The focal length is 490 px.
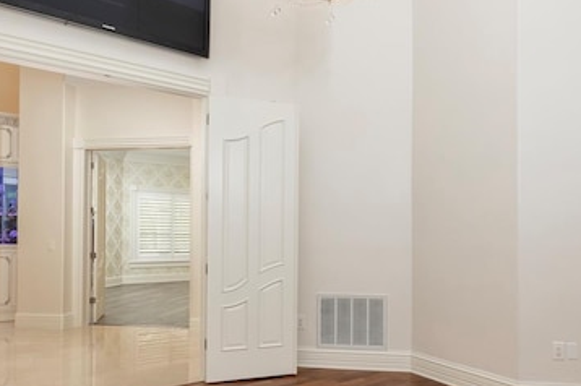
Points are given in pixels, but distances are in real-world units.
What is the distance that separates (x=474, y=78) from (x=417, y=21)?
95 cm

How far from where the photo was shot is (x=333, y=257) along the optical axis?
448 centimetres

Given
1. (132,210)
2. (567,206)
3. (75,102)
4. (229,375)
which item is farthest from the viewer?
(132,210)

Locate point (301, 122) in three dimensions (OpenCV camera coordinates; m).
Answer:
(0.12, -0.65, 4.71)

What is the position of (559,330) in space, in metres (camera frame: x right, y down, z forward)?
(1.93, 0.98, 3.20)

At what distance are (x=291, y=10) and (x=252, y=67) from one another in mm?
705

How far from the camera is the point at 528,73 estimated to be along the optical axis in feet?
11.3

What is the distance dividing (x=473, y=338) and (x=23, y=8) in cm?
393

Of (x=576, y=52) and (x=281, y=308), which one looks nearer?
(x=576, y=52)

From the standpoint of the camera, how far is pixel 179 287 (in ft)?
37.9

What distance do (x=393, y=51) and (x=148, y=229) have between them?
899 cm

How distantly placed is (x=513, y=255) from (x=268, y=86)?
8.76 ft

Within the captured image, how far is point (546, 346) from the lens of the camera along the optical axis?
322 cm

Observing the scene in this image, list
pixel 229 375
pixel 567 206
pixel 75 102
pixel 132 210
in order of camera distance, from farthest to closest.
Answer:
pixel 132 210
pixel 75 102
pixel 229 375
pixel 567 206

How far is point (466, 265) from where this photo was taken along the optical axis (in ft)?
12.2

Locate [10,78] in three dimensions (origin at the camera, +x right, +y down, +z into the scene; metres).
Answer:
(-3.82, -1.54, 7.51)

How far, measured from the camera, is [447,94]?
159 inches

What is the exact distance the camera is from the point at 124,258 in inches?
461

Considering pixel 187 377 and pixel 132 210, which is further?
pixel 132 210

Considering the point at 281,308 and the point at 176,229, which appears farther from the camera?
the point at 176,229

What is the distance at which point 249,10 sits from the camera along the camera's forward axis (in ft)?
15.3

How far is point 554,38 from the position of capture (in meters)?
3.41

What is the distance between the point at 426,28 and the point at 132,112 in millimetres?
4056
